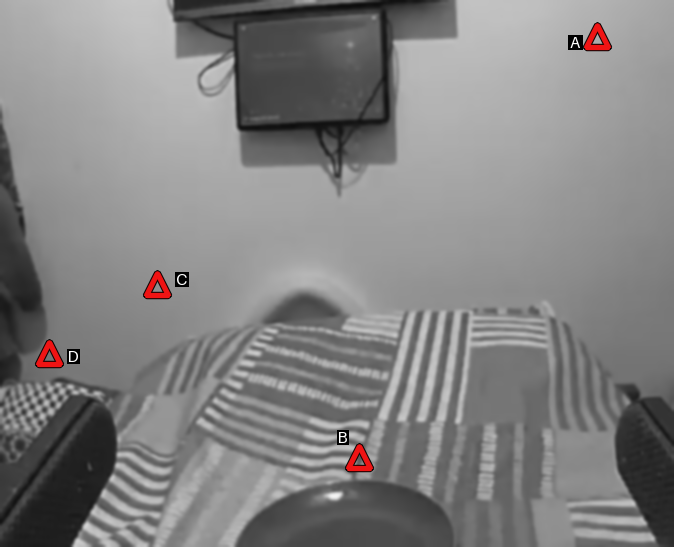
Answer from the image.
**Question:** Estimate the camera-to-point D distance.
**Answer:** It's roughly 1.8 m from the lens.

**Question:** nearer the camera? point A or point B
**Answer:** Point B, by the look of it.

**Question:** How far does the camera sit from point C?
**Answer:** Roughly 1.7 m.

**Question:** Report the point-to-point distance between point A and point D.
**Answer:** I get 1.9 m.

